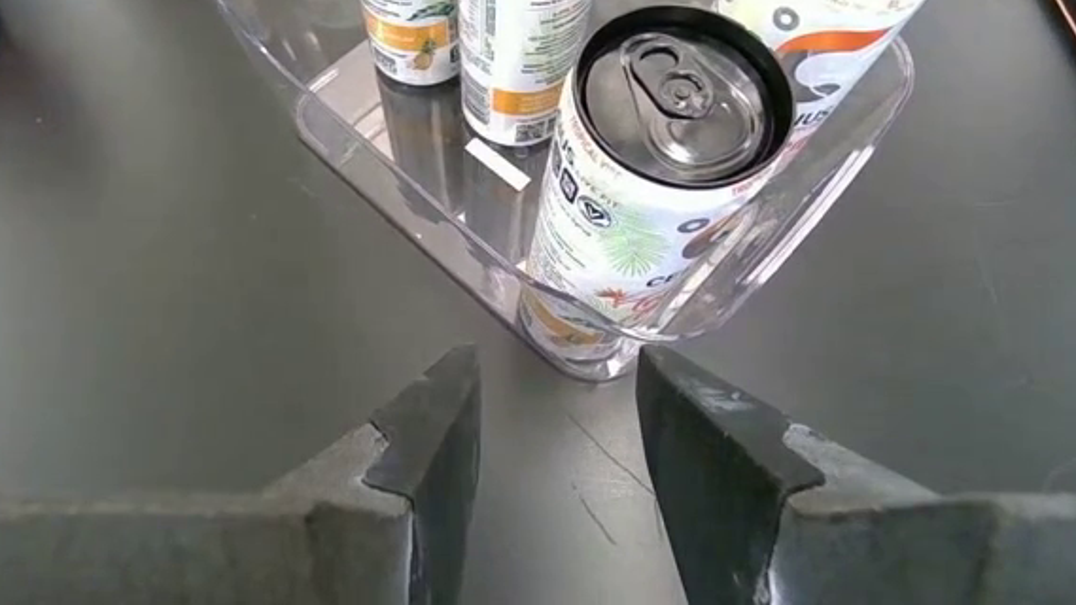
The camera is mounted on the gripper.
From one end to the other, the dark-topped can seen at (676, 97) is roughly 9.4 centimeters.
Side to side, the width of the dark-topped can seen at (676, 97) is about 5.0 centimeters.
